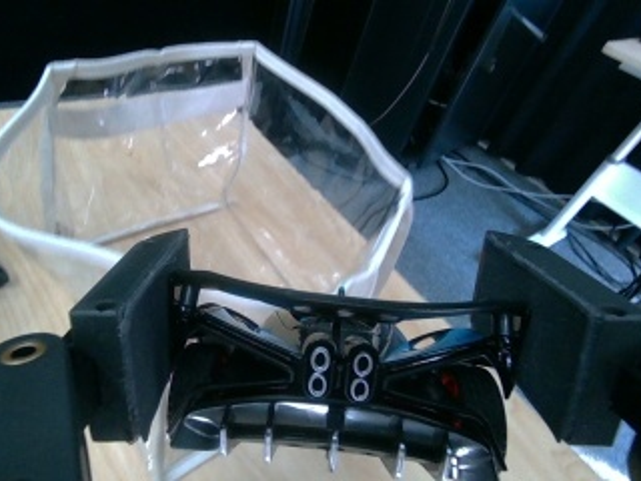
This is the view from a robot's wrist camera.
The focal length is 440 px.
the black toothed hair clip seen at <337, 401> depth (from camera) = 7.9 cm
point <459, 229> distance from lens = 165.9 cm
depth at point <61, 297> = 38.1 cm
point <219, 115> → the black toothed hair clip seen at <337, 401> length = 38.2 cm
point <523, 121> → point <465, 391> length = 214.7 cm
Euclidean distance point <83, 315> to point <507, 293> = 8.0 cm
